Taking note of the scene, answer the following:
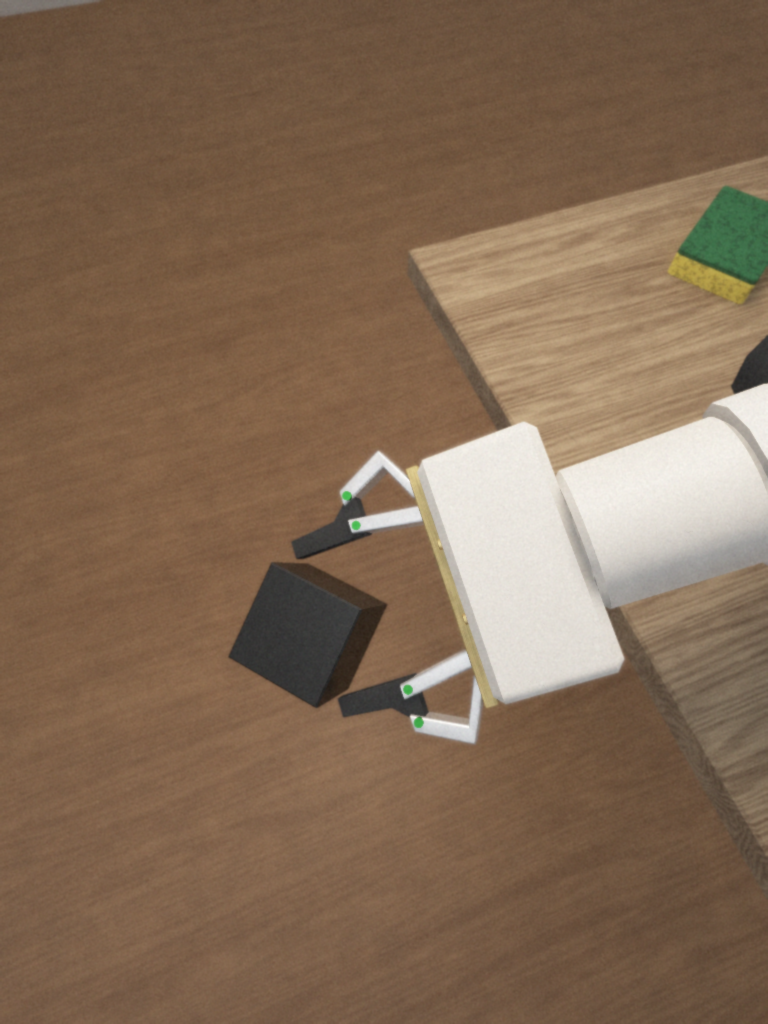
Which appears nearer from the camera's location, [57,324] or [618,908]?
[618,908]

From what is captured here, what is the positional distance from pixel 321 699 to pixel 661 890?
42.11 inches

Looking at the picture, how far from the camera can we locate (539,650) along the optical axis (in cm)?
25.3

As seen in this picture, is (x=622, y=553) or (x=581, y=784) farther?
(x=581, y=784)

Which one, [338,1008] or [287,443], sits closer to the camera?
[338,1008]

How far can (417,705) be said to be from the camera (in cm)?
27.9

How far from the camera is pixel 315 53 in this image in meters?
2.28

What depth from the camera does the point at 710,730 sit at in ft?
1.18

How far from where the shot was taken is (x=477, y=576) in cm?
26.2

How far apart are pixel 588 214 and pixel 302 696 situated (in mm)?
519

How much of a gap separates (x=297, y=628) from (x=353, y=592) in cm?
3.8

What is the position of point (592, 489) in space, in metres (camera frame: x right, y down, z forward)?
(0.084, -0.009, 0.248)

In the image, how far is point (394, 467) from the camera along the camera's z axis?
0.952ft

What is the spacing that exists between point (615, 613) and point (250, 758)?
3.014 ft

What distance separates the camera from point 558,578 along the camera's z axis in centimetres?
25.4

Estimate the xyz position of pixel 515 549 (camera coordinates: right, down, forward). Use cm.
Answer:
(5.5, 1.6, 26.0)

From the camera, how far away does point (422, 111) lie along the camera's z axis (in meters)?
2.10
